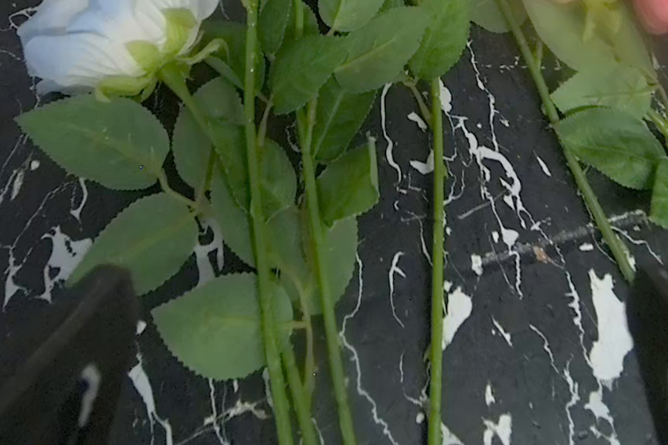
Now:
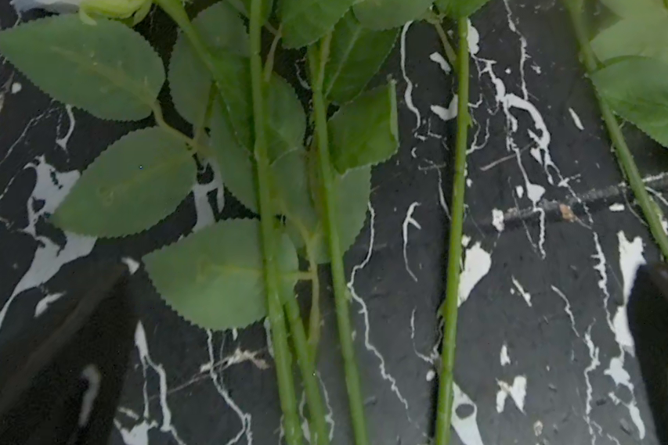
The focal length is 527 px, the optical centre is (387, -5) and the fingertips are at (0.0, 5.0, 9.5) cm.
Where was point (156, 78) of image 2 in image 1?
[161, 148]
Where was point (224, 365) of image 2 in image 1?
[226, 417]
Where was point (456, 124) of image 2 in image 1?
[434, 177]
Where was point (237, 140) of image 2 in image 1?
[235, 200]
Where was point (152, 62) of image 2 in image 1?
[158, 133]
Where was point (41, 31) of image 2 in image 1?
[60, 111]
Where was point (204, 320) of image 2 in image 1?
[207, 370]
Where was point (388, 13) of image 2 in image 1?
[366, 78]
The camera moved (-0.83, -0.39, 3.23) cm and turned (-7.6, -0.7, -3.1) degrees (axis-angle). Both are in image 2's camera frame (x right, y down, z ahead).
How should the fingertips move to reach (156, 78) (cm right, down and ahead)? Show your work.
Match in image 1: (161, 148)
Lens distortion: small, but non-square pixels can throw off triangulation
Estimated depth ≈ 20.8 cm
Right of the camera ≈ -9.1 cm
Down from the camera ≈ 3.1 cm
From the fingertips = (right, down, depth) - fingertips = (-9.1, 3.1, 20.8) - (0.0, 5.0, 9.5) = (-9.1, -1.9, 11.3) cm
Would the fingertips close on that exact spot? no
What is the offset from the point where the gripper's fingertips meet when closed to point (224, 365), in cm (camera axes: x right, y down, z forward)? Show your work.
Match in image 1: (226, 417)
Lens distortion: small
Corrected for the turn = (226, 417) rotated by (7.6, 0.7, 3.1) degrees = (228, 304)
Shift in y = 304 - 365 = -61 px
Pixels from centre = 304 - (-5) = 309 px
Depth = (focal length * move down - pixels from centre * move ahead) / shift = (527 * (-0.39) - 309 * 3.23) / (-61) = (-205.53 - 998.07) / (-61) = -1203.6 / (-61) = 19.7 cm
Right of the camera ≈ -6.1 cm
Down from the camera ≈ 13.0 cm
From the fingertips = (right, down, depth) - fingertips = (-6.1, 13.0, 19.7) - (0.0, 5.0, 9.5) = (-6.1, 8.0, 10.2) cm
Would the fingertips close on that exact spot? no
